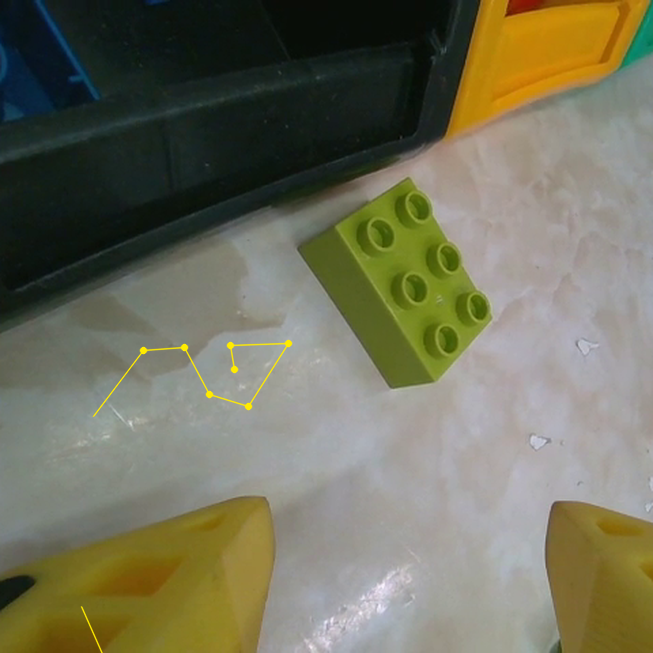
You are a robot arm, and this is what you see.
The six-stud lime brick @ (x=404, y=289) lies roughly 61 mm from the fingertips.
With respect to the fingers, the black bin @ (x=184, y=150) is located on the left.
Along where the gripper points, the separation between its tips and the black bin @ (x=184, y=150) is 22 mm.
